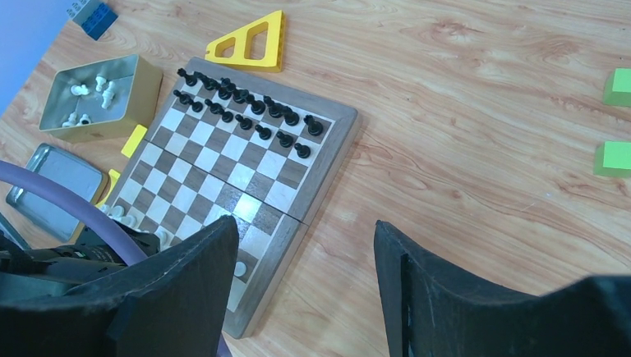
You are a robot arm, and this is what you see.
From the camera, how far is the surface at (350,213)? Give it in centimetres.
39.7 centimetres
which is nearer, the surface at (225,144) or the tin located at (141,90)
the surface at (225,144)
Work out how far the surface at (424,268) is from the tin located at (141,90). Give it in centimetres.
55.7 centimetres
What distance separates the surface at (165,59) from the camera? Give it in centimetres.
59.2 centimetres
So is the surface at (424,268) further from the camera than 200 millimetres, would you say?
no
